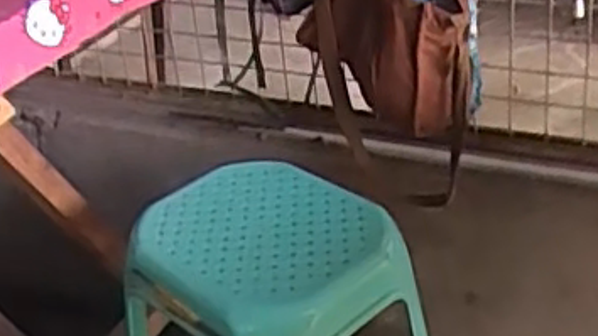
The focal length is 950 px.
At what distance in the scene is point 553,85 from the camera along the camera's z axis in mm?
1410

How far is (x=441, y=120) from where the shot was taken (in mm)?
1389

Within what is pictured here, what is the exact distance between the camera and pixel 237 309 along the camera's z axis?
110.6cm

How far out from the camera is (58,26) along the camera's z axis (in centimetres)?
128.3

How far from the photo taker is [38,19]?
124.9 centimetres

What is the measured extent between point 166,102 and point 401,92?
0.560 metres

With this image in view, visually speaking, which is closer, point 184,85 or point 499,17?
point 499,17

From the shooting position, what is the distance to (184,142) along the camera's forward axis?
5.604 ft

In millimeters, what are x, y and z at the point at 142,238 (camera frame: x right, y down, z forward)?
(-201, 90, 1233)

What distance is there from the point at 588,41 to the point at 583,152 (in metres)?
0.184

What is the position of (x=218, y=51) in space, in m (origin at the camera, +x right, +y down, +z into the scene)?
(-0.143, -0.207, 1.675)

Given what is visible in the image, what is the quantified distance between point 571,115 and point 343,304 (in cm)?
52.7

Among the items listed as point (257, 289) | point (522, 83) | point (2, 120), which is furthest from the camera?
point (522, 83)

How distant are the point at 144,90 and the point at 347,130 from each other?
41.5 centimetres

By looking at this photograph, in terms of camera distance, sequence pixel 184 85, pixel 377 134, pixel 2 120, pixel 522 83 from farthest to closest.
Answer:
pixel 184 85 > pixel 377 134 > pixel 522 83 > pixel 2 120

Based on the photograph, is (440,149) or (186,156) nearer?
(440,149)

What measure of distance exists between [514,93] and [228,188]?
465 mm

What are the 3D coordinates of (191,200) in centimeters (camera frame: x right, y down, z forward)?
(-14.4, 4.2, 128.5)

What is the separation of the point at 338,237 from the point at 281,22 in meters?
0.473

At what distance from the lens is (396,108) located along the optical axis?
1355mm

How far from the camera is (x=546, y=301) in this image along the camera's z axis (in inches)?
61.45

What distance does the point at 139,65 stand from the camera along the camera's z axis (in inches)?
69.72

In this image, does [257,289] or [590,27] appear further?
[590,27]
